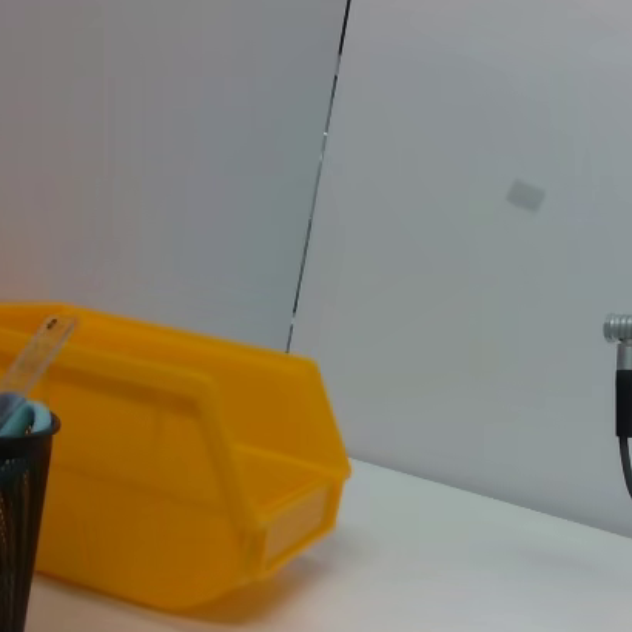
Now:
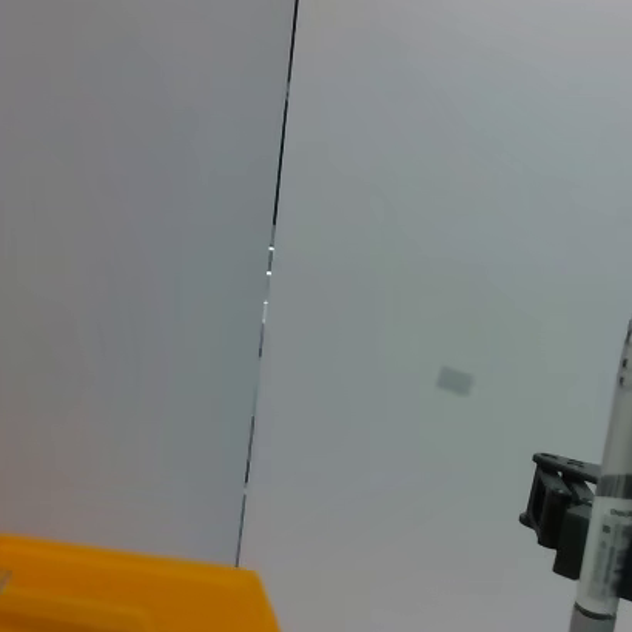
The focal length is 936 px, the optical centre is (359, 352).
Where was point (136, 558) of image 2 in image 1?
[195, 337]
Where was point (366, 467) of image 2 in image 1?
[423, 279]
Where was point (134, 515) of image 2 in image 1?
[189, 304]
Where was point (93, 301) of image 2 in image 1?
[156, 71]
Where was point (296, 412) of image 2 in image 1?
[356, 217]
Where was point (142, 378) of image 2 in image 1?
[203, 162]
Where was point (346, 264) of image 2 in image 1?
[421, 60]
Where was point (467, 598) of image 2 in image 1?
[515, 416]
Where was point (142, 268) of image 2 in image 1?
[208, 42]
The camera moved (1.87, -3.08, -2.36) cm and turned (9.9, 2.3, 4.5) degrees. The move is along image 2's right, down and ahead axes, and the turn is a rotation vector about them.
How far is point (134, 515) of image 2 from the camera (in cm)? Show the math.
Match in image 1: (189, 304)
Lens distortion: small
Corrected for the turn = (189, 304) rotated by (-9.9, -2.3, -4.5) degrees = (152, 482)
Parallax in y = 482 - 515 = -33 px
Pixels from centre = 482 - 352 = 130 px
Depth = (focal length * move down - pixels from centre * move ahead) / parallax = (936 * (-3.08) - 130 * (-2.36)) / (-33) = (-2882.88 - (-306.8)) / (-33) = -2576.08 / (-33) = 78.1 cm
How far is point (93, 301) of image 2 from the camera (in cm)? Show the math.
Match in image 1: (156, 71)
Lens distortion: small
Corrected for the turn = (156, 71) rotated by (-9.9, -2.3, -4.5) degrees = (109, 256)
Parallax in y = 256 - 301 = -45 px
Pixels from centre = 256 - 352 = -96 px
Depth = (focal length * move down - pixels from centre * move ahead) / parallax = (936 * (-3.08) - (-96) * (-2.36)) / (-45) = (-2882.88 - 226.56) / (-45) = -3109.44 / (-45) = 69.1 cm
